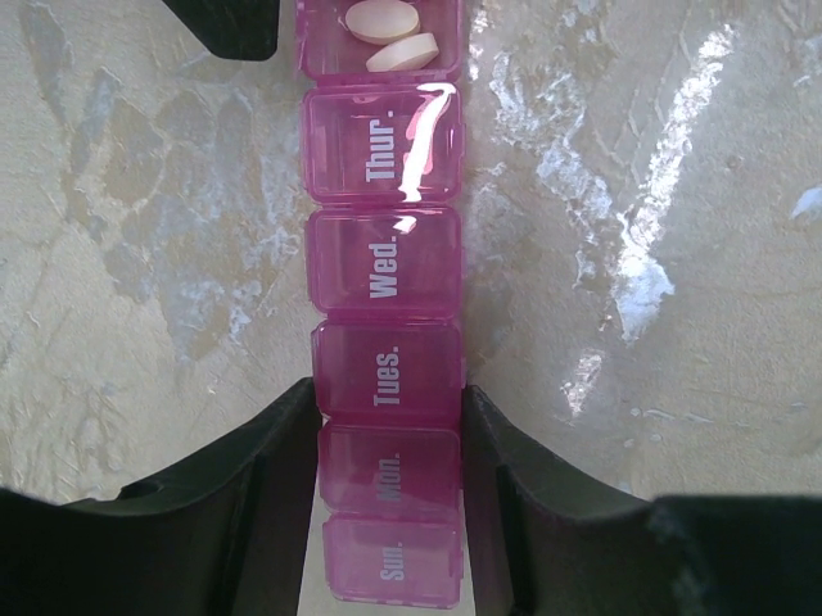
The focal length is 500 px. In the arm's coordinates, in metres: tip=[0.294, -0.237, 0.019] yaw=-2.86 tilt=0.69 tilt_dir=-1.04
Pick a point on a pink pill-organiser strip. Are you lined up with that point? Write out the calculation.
Pink pill-organiser strip: at (383, 134)
Spot straight below the gripper: (391, 394)
Error right in the image ≈ 0.003 m
Error up in the image ≈ 0.070 m
Image right, in the arm's axes = (cos(yaw), sin(yaw)) = (cos(-2.86), sin(-2.86)) = (-0.961, -0.278)
Image up, in the arm's axes = (-sin(yaw), cos(yaw)) = (0.278, -0.961)
Move = error right × image right + error up × image up = 0.003 × (-0.961, -0.278) + 0.070 × (0.278, -0.961) = (0.017, -0.068) m
Goal = tip + move = (0.294, -0.237) + (0.017, -0.068) = (0.311, -0.305) m
Length of the move = √(0.017² + (-0.068)²) = 0.070 m
Lined up (within 0.02 m)? 0.070 ≥ 0.02, so no
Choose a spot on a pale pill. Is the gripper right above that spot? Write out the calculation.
Pale pill: at (380, 22)
Spot straight below the gripper: (391, 394)
Error right in the image ≈ 0.000 m
Error up in the image ≈ 0.098 m
Image right, in the arm's axes = (cos(yaw), sin(yaw)) = (cos(-2.86), sin(-2.86)) = (-0.961, -0.278)
Image up, in the arm's axes = (-sin(yaw), cos(yaw)) = (0.278, -0.961)
Move = error right × image right + error up × image up = 0.000 × (-0.961, -0.278) + 0.098 × (0.278, -0.961) = (0.027, -0.094) m
Goal = tip + move = (0.294, -0.237) + (0.027, -0.094) = (0.321, -0.331) m
Length of the move = √(0.027² + (-0.094)²) = 0.098 m
Lined up (within 0.02 m)? 0.098 ≥ 0.02, so no
